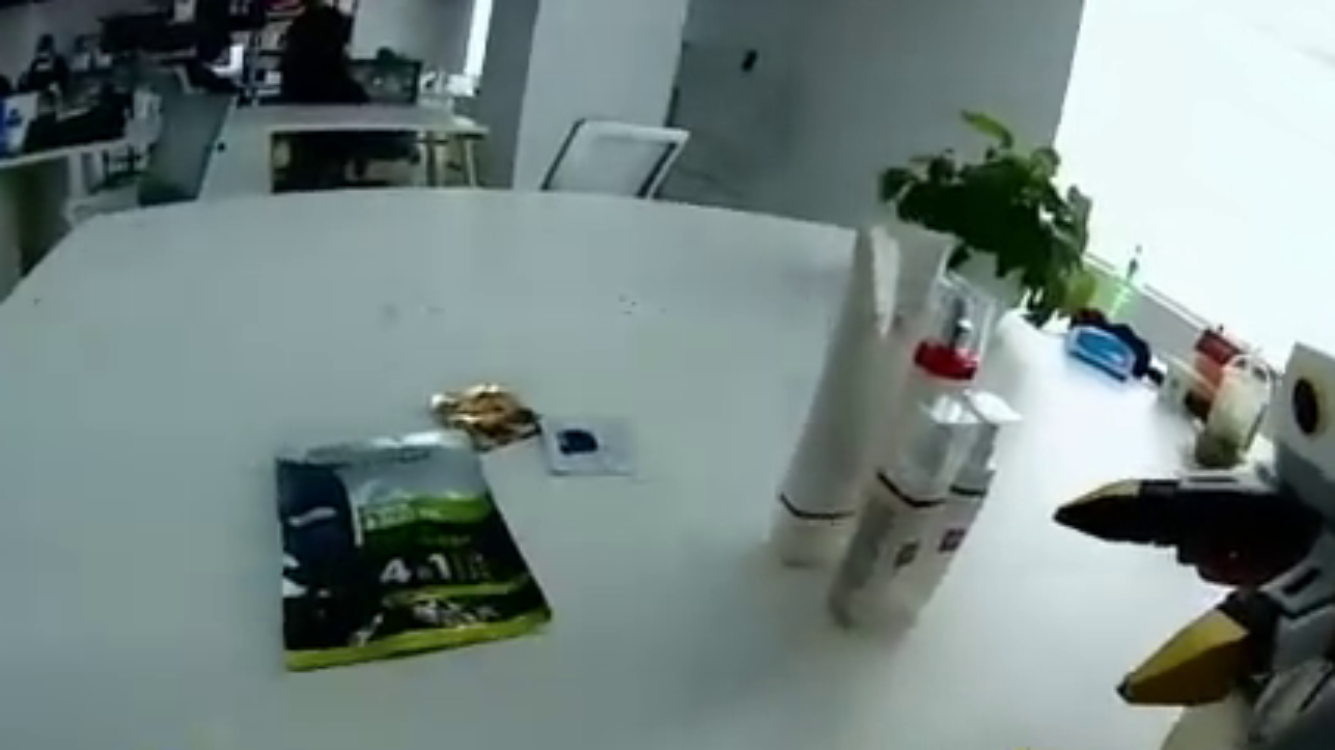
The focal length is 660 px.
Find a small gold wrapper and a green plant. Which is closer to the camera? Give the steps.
Small gold wrapper: pixel (490, 412), depth ≈ 43.1 cm
Green plant: pixel (1000, 200), depth ≈ 78.8 cm
Compare the depths: 43.1 < 78.8
Answer: small gold wrapper
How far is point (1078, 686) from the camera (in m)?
0.29
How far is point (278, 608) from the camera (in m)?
0.26
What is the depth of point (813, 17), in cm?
252.1
